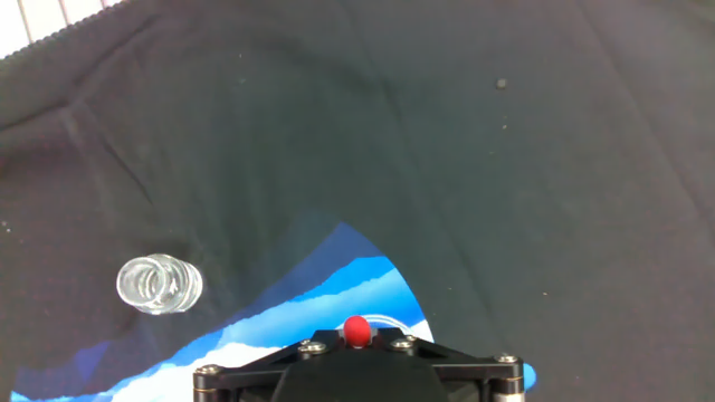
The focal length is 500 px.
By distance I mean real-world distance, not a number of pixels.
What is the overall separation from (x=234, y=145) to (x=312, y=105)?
8.2 cm

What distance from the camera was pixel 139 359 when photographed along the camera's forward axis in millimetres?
433

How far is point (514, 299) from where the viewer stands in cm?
44.0

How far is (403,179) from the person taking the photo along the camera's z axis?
0.463 meters

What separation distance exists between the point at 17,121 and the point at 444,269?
42.0 centimetres

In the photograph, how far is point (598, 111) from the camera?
1.554 feet

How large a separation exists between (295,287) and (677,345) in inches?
13.00

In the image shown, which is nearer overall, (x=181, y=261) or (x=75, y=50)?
(x=181, y=261)

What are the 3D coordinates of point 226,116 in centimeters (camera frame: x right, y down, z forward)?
(-12.8, -8.6, 47.7)

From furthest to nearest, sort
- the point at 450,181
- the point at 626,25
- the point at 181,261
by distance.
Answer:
the point at 626,25 > the point at 450,181 > the point at 181,261

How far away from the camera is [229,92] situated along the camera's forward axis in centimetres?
48.2

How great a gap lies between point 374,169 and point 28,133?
324mm

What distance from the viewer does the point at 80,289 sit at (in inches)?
17.55

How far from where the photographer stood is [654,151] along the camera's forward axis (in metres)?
0.465

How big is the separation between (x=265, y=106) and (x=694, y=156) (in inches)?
15.72

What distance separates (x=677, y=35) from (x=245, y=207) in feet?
1.461

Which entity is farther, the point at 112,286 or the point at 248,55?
the point at 248,55

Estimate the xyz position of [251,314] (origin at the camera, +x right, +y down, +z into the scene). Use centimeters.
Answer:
(-9.6, 9.3, 43.9)

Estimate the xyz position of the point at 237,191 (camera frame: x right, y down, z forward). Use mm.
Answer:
(-114, -15, 462)

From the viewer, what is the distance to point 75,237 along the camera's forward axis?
17.92 inches

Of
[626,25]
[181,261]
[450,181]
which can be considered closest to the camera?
[181,261]

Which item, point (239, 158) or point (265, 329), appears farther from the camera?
point (239, 158)

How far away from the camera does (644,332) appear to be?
43.2 cm
